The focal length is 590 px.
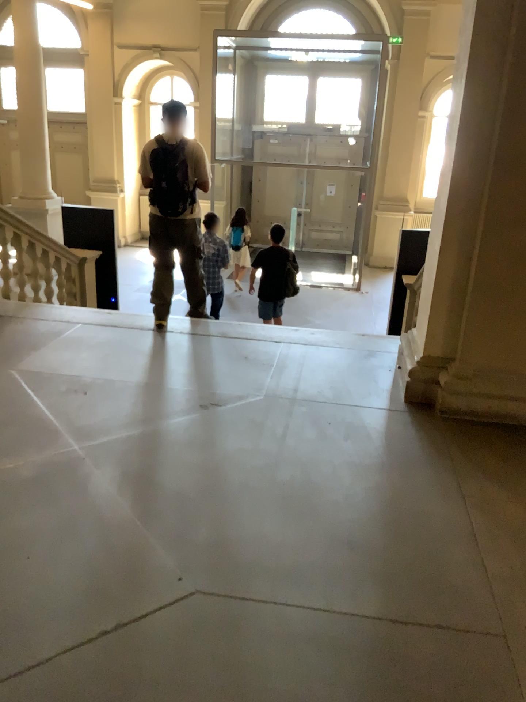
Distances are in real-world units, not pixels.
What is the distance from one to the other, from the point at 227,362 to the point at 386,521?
6.14ft

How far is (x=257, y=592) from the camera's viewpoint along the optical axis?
203 centimetres

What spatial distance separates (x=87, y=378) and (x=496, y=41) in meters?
2.92

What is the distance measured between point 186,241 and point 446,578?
3.32 m

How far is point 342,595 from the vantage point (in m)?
2.03

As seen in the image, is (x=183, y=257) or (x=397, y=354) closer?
(x=397, y=354)

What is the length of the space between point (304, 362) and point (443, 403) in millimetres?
1056

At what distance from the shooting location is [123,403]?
336 cm

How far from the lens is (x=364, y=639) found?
1855 millimetres

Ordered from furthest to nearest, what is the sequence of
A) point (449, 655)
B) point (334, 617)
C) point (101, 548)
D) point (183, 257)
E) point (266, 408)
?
point (183, 257) > point (266, 408) > point (101, 548) > point (334, 617) > point (449, 655)

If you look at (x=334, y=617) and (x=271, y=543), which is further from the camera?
(x=271, y=543)

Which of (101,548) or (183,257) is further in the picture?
(183,257)

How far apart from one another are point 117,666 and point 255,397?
1.95 m

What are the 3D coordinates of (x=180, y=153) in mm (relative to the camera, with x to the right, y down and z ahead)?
(-612, -1429, 4445)

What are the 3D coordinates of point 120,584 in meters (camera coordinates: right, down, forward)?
(-0.49, 0.83, 2.03)

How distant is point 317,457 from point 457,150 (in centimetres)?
178

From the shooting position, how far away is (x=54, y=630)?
182 cm

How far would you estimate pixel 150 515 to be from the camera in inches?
94.6

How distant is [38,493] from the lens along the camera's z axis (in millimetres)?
2500

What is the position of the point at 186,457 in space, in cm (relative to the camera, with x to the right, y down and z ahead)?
(-37, 55, 285)

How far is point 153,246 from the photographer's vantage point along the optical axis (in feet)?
15.5

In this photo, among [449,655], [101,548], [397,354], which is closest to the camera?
[449,655]

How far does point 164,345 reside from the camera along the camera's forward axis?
4293 millimetres
